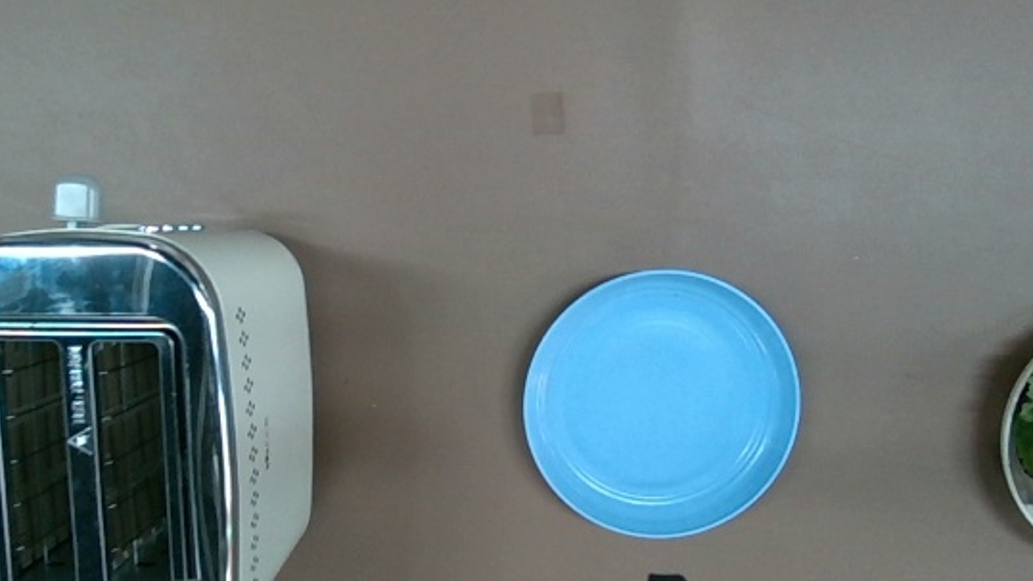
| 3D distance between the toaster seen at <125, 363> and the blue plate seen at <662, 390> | 360 mm |
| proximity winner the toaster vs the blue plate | the toaster |
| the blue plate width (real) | 200 mm |
